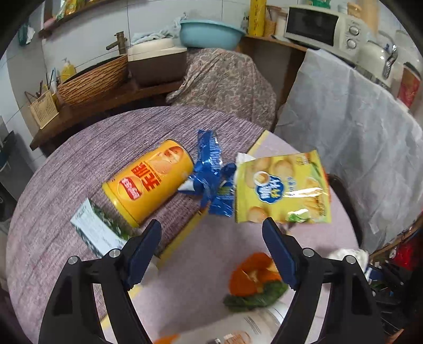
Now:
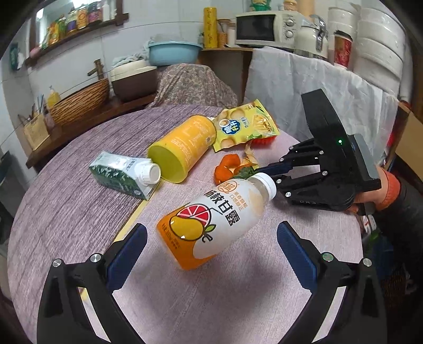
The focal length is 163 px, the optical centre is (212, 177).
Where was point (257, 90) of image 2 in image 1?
[303, 99]
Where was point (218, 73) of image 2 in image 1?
[259, 64]
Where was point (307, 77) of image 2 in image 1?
[365, 105]
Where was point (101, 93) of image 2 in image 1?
[117, 73]
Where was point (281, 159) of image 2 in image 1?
hidden
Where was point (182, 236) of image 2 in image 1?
out of view
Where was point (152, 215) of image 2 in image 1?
[147, 305]
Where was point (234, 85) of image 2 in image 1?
[275, 82]
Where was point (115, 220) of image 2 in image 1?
hidden
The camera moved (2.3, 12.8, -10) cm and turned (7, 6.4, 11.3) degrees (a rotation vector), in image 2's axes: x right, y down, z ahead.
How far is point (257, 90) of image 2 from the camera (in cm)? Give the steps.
Same point in image 1: (303, 99)
Lens distortion: too large to triangulate
Depth by eye: about 72.9 cm
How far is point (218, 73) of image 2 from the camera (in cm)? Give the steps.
Same point in image 1: (259, 64)
Lens distortion: too large to triangulate
Depth by eye: about 117.9 cm
